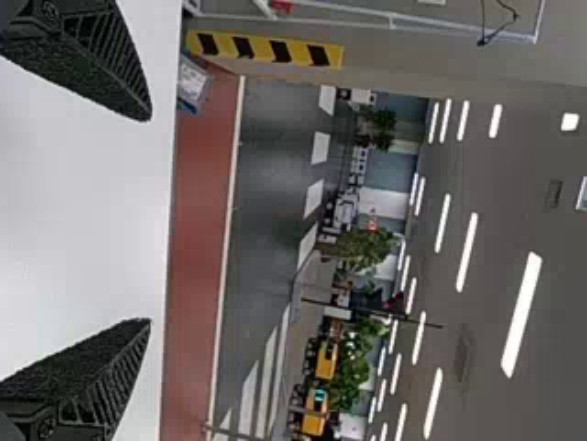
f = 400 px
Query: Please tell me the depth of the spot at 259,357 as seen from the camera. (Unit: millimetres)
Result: Depth: 5055 mm.
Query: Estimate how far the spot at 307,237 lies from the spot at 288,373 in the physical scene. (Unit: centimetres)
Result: Somewhere around 250.1 cm.
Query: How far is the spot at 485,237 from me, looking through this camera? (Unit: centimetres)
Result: It's 532.1 cm away.
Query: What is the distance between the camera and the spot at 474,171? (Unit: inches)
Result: Approximately 253.4 in.
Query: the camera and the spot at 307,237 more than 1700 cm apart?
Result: no
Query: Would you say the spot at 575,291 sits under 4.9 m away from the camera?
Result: yes
